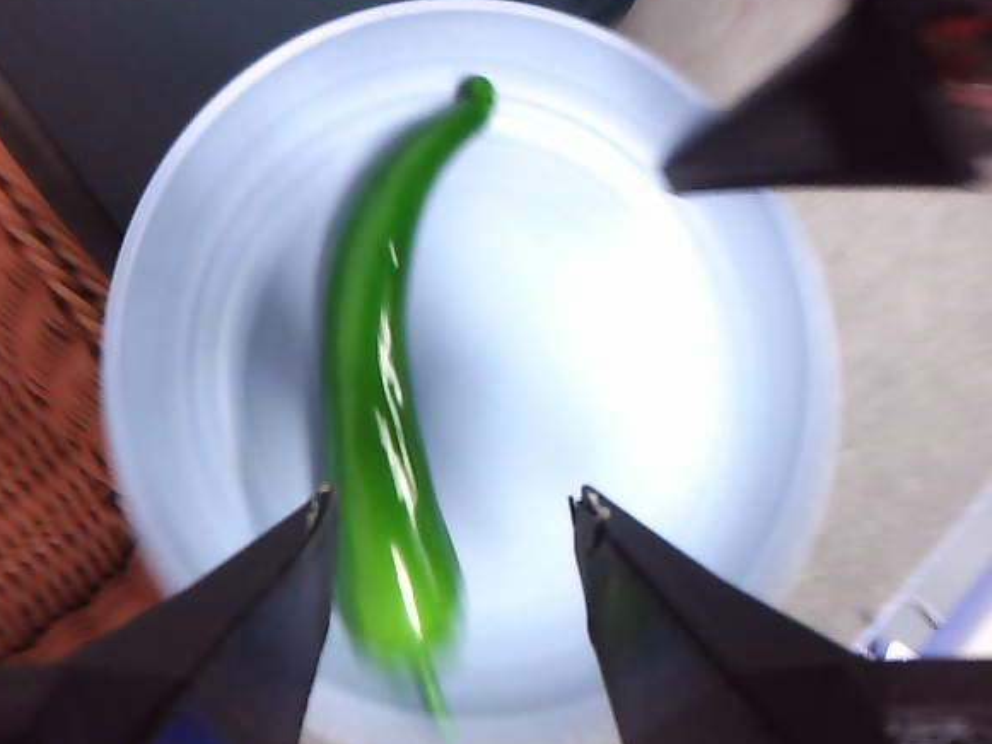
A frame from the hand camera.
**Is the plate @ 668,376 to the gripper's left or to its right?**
Right, judging by the image.

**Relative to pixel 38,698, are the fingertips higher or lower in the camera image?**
In the camera image, the fingertips appear higher than pixel 38,698.

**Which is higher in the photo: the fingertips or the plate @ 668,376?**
The plate @ 668,376 is higher in the photo.

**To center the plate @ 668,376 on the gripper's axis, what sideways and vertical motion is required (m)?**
It's 0.078 meters to the right and 0.038 meters down.

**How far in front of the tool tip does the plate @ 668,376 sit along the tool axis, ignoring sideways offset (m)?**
Roughly 0.168 meters ahead of the tips.

